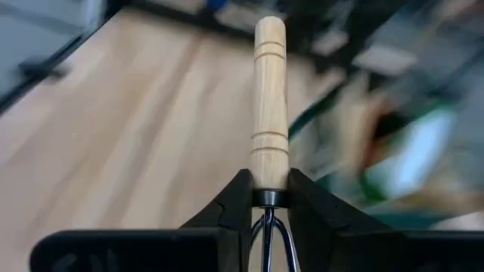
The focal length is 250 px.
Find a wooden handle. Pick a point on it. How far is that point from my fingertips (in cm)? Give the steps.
Where the fingertips would meet: at (267, 179), depth ≈ 10.9 cm
Wooden handle: at (269, 154), depth ≈ 10.1 cm
Ahead = object depth − fingertip depth = 10.1 − 10.9 = -0.8 cm
Right of the fingertips ≈ 0.0 cm
Down from the fingertips ≈ -1.2 cm
Straight-line distance = √(ahead² + right² + down²) = √((-0.8)² + 0.0² + (-1.2)²) = 1.4 cm
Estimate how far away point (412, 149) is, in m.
0.205
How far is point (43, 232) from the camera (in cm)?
22.5
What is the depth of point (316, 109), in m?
0.287
